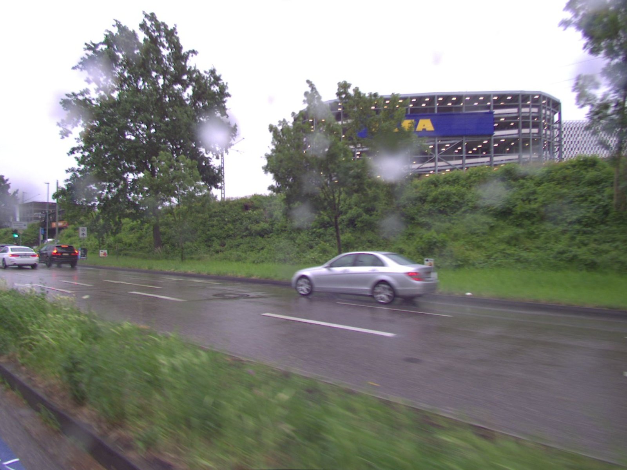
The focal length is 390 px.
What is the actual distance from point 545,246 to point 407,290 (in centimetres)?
1104

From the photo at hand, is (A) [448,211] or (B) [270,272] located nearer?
(B) [270,272]

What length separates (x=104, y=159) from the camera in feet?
99.8

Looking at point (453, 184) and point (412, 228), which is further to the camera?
point (453, 184)

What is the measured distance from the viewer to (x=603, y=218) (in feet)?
63.4

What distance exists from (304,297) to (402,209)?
13410 mm

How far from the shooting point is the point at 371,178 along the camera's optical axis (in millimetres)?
17836

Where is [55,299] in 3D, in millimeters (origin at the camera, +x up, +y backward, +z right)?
(-1728, -10273, -7058)

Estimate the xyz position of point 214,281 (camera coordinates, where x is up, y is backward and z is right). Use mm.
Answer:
(-2189, -18930, -4853)

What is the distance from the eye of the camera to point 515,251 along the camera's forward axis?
1710 cm

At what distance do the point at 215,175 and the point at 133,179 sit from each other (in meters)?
7.88

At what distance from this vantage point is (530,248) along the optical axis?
1933 centimetres

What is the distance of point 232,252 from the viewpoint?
3169cm

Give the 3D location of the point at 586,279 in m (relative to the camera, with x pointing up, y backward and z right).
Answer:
(-1.38, -13.01, 8.64)

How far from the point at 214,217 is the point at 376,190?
2622cm

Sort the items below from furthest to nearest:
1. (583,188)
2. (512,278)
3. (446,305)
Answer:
(583,188)
(512,278)
(446,305)

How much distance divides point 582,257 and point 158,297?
15.9m

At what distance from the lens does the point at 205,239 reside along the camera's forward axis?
36635 mm

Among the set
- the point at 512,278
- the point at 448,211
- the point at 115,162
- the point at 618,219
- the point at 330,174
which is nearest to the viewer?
the point at 512,278

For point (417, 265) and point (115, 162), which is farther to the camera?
point (115, 162)

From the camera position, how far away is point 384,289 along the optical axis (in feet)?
35.1

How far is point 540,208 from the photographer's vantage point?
20.9 meters

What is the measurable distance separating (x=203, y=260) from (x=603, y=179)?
26.1 m
